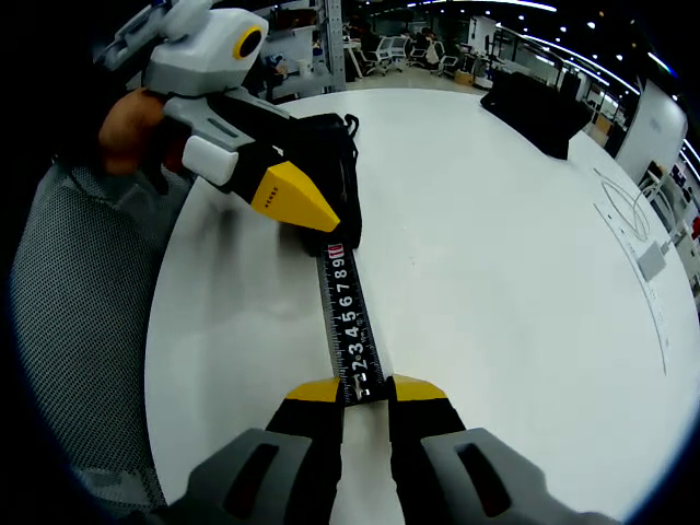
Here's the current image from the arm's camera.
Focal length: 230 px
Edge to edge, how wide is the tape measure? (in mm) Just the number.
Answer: 24
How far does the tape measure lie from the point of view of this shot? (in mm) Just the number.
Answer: 124
